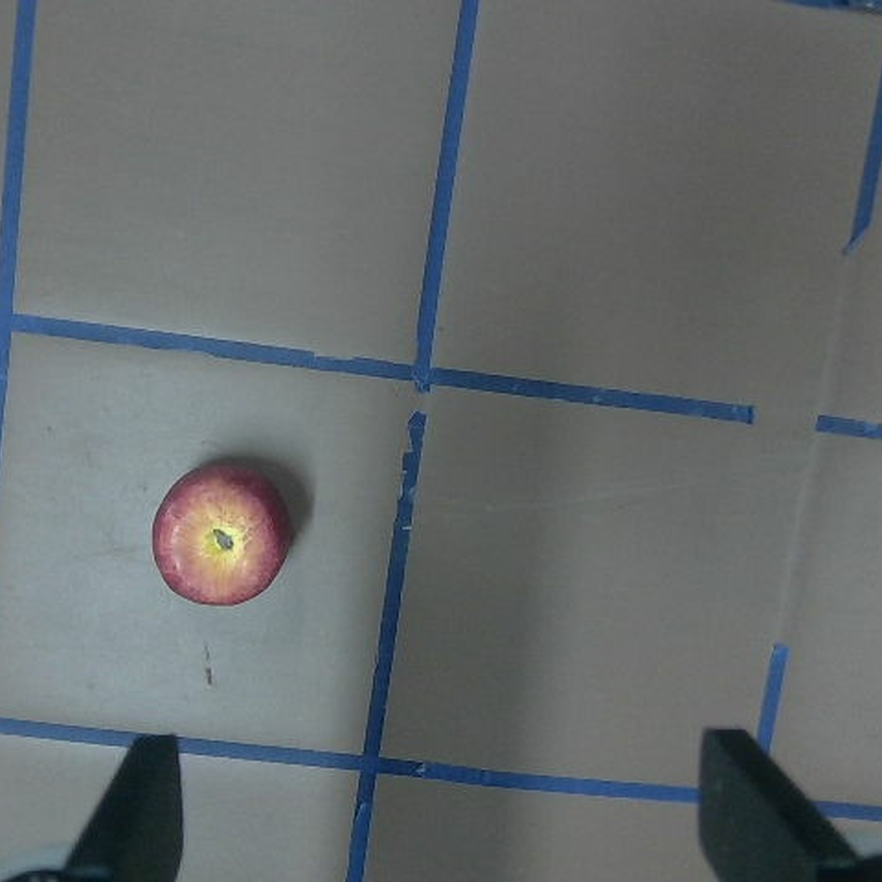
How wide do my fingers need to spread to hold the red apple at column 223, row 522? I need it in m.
about 0.070m
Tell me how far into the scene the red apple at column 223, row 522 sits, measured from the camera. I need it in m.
about 0.435m
